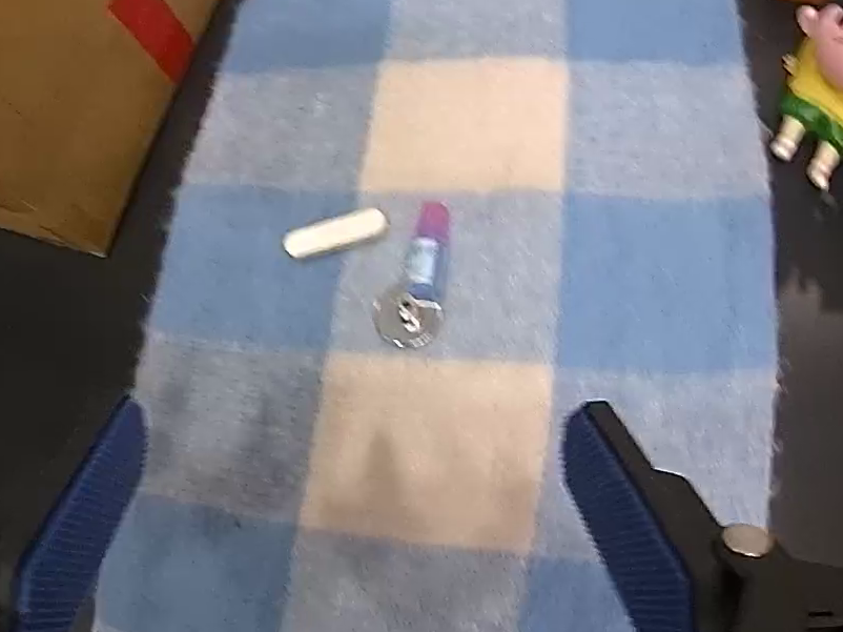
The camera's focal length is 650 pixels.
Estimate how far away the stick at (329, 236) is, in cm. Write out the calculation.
True span ~ 6.6 cm
Endpoints: (284, 250), (387, 219)
Apparent span = sqrt((387 - 284)**2 + (250 - 219)**2) = 108 px
Distance = focal length * true span / apparent span = 650 * 6.6 / 108 = 39.7 cm
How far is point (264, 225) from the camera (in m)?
0.413
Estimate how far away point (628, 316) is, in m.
0.332
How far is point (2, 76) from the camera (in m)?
0.326
